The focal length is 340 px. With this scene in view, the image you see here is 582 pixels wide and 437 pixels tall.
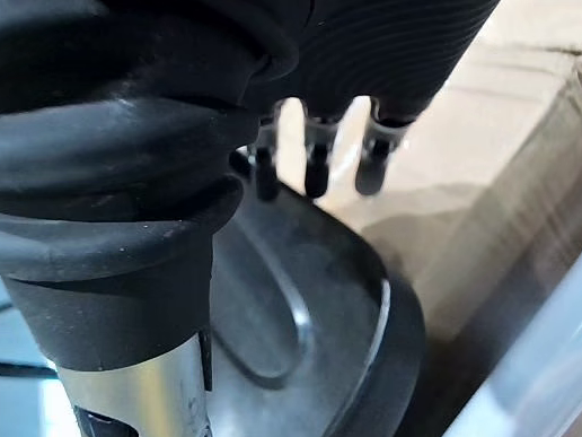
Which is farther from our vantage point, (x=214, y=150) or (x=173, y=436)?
(x=173, y=436)

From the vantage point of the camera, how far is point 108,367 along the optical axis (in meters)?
0.070

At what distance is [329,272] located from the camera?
0.170 metres

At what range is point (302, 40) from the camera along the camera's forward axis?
7.0 centimetres

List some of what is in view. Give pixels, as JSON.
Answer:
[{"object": "dark housing", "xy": [303, 320]}, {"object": "cardboard box", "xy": [506, 115]}]

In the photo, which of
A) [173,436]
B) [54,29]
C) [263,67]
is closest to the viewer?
[54,29]

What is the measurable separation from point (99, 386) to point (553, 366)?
0.513ft

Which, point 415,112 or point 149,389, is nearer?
point 149,389

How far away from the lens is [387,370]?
0.141 metres

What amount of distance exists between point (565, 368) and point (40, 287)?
0.172 m

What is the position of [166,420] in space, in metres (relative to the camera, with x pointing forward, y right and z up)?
(0.082, -0.031, -0.050)

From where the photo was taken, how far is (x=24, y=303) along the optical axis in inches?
2.45

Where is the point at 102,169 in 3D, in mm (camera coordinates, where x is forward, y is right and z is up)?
(46, -26, 7)

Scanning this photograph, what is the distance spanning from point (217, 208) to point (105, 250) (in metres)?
0.020

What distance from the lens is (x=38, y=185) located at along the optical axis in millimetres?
46

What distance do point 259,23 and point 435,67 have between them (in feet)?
0.166

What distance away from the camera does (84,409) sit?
75mm

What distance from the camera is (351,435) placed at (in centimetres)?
14.2
